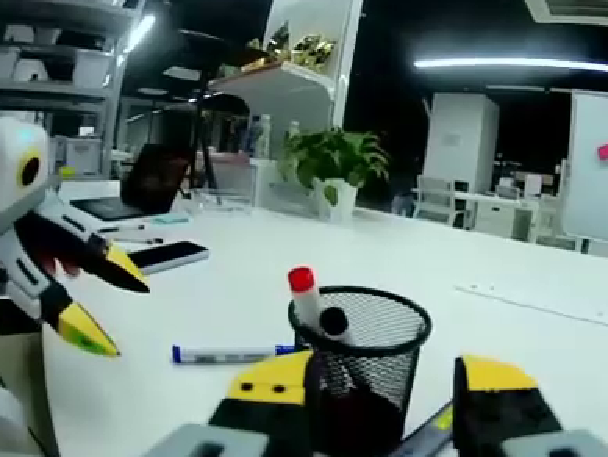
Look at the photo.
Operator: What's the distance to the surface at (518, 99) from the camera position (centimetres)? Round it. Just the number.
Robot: 464
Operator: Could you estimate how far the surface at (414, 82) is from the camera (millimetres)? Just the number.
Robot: 5113
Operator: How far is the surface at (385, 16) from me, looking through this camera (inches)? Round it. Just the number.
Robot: 123
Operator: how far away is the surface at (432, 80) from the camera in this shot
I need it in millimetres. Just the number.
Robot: 5265
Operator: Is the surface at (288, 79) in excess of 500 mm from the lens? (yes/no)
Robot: yes
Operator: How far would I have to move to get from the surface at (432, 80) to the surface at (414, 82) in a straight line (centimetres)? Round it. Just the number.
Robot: 46
